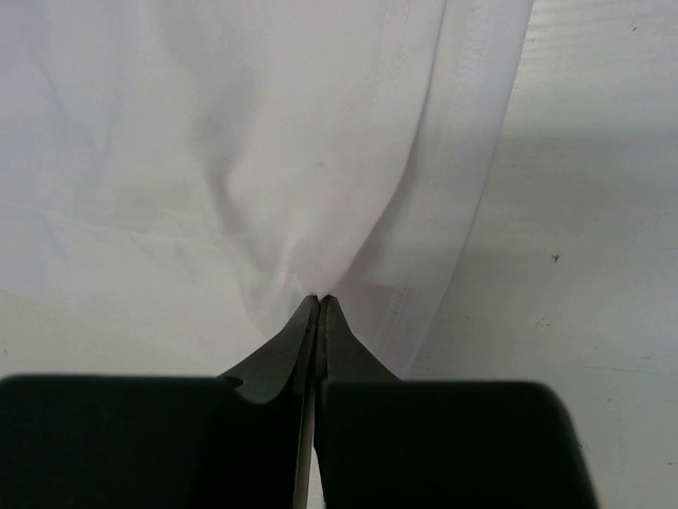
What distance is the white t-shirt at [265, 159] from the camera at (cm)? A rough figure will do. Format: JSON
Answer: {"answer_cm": 16}
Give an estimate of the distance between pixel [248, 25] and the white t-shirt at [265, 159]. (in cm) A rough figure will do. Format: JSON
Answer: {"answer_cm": 5}
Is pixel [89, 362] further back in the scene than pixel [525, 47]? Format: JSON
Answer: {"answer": true}
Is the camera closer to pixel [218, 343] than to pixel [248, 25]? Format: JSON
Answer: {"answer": false}
